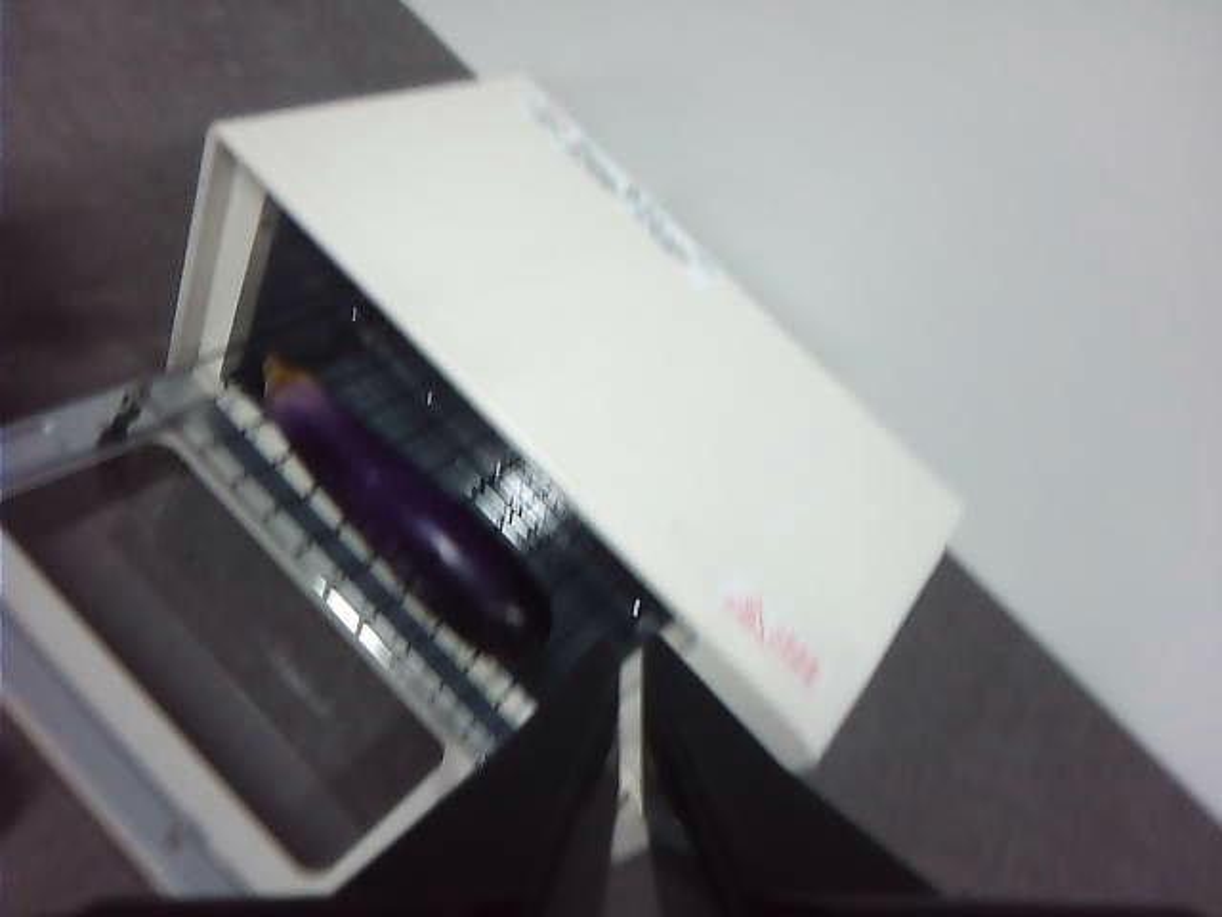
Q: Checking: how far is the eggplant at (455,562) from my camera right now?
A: 16.3in
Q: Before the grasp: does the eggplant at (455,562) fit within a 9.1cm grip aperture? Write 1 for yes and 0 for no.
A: 1
